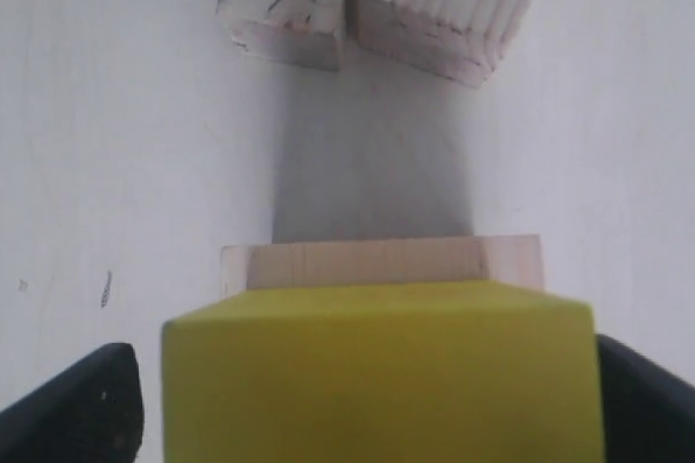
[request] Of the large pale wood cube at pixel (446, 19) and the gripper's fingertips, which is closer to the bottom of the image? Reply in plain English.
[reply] The gripper's fingertips are closer to the bottom edge than the large pale wood cube at pixel (446, 19).
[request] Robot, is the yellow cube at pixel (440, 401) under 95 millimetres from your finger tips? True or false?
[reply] true
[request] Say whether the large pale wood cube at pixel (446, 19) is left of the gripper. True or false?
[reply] false
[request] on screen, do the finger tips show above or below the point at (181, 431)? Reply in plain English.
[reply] In the shot, the finger tips are above the point at (181, 431).
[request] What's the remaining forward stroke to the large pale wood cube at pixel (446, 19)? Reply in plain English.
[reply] To be level with the large pale wood cube at pixel (446, 19), the gripper must still advance 84 millimetres.
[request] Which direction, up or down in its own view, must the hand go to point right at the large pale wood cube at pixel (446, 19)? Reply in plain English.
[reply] As shown by the wrist cam, the gripper reaches the large pale wood cube at pixel (446, 19) in aim by moving up.
